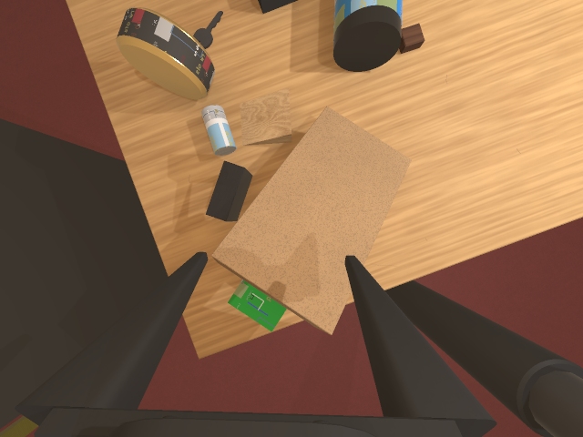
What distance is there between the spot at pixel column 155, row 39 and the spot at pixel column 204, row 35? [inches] 4 inches
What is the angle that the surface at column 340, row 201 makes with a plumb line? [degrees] 68 deg
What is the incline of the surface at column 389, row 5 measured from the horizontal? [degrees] 20 deg
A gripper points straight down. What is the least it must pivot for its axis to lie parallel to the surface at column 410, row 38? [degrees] 89 deg
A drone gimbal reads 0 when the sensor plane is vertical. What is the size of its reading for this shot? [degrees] 89 deg
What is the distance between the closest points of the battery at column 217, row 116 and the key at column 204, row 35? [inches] 3 inches
